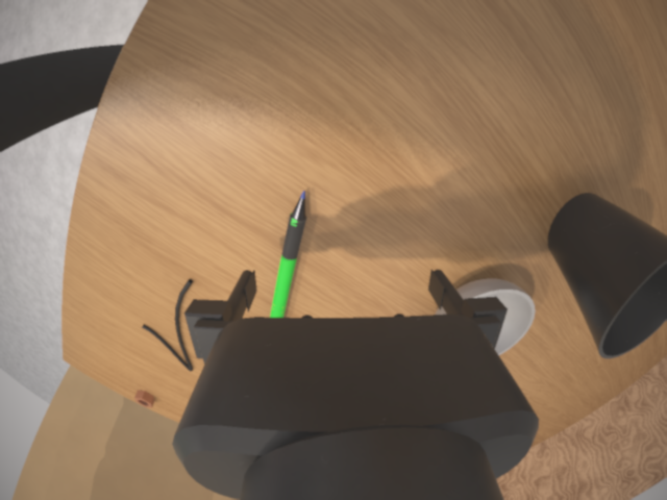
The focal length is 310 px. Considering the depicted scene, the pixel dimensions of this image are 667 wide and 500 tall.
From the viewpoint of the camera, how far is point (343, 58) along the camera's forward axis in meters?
0.143

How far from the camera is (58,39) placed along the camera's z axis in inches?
23.49

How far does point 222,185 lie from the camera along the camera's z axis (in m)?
0.184

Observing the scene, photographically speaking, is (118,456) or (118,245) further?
(118,456)

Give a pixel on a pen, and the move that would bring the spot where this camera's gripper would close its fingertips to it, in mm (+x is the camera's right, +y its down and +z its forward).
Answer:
(289, 257), offset (-35, -12, 27)

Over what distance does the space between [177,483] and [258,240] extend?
54.1 cm

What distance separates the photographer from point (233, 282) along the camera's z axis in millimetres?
230

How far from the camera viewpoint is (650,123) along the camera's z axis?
14.3cm

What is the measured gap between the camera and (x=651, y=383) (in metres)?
0.380

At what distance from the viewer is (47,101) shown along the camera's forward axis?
0.639ft

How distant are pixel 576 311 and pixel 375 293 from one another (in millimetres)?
231

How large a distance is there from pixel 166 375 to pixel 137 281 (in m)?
0.153

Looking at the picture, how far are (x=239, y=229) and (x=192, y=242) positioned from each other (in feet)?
0.128

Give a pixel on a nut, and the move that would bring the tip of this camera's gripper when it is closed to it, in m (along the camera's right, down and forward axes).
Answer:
(145, 398), offset (-0.262, 0.185, 0.165)

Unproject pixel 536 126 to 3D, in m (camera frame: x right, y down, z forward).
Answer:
(0.128, -0.078, 0.158)

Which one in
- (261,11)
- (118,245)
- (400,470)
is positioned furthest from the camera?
(118,245)

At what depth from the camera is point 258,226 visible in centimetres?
20.2

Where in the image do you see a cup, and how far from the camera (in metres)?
[612,271], 0.129 metres

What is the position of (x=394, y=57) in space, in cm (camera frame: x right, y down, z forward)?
(3.2, -10.1, 14.2)

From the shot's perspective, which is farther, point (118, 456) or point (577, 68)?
point (118, 456)
